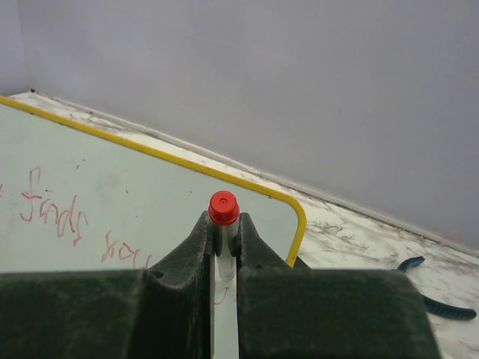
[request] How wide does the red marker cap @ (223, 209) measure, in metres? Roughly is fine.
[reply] 0.01 m
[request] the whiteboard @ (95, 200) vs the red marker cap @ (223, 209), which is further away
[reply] the whiteboard
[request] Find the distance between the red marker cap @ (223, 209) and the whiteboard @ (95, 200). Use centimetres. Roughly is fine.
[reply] 15 cm
